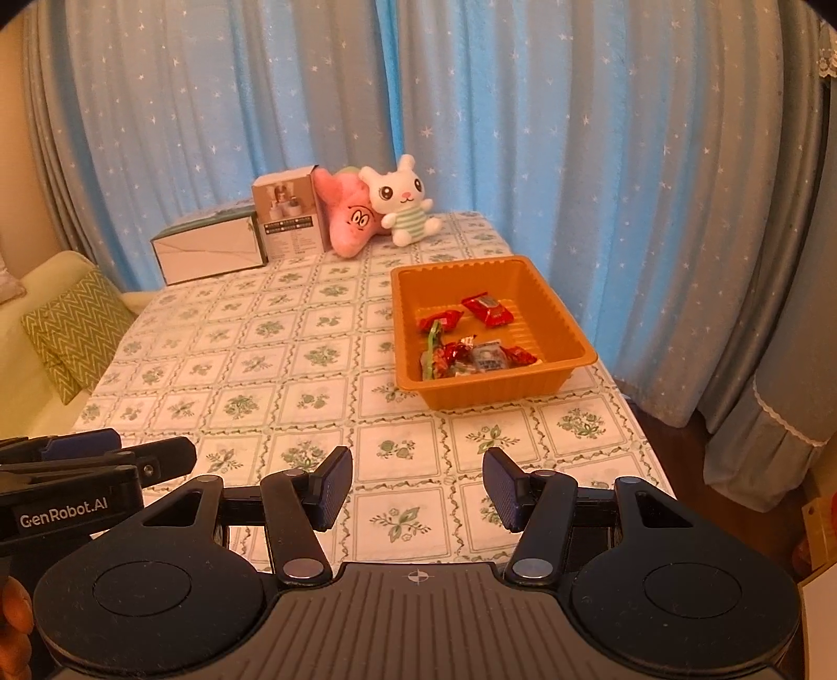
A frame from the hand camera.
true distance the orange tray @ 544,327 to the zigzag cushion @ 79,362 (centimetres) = 146.9
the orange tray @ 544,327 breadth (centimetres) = 21.9
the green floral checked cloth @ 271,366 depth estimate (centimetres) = 54.3
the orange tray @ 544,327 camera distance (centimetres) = 50.7
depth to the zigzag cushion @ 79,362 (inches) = 40.1
